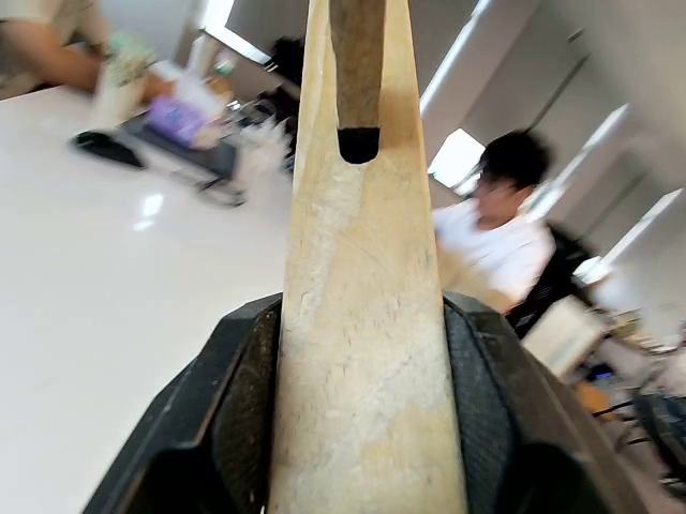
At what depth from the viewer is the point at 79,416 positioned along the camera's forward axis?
23.3cm

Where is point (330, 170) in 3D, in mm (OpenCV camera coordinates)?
(-7, -32, 97)

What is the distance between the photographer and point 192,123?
747 mm

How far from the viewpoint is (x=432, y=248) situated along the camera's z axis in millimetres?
87

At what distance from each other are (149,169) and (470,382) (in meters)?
0.738

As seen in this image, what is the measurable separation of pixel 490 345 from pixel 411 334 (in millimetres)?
20

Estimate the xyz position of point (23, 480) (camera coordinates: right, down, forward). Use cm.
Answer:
(-19.6, 12.0, 18.7)

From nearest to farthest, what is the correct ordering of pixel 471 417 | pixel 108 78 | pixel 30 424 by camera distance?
pixel 471 417
pixel 30 424
pixel 108 78

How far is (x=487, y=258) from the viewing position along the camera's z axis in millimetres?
1122

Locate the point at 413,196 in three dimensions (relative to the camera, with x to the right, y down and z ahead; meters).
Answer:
(0.017, -0.024, 0.093)

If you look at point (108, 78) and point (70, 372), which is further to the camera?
point (108, 78)

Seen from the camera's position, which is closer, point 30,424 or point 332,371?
point 332,371

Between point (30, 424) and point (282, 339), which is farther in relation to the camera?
point (30, 424)

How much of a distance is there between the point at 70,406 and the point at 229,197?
1.862 feet

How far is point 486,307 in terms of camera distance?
0.076 metres

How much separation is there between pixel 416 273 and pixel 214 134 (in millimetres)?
874

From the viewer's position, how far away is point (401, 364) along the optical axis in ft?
0.253

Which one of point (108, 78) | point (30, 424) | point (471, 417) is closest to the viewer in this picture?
point (471, 417)

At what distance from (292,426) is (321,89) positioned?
0.343 feet

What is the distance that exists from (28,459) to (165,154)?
2.248ft

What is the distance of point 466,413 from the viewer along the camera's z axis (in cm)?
6.8

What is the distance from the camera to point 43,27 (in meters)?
0.659

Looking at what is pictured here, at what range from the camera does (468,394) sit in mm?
67
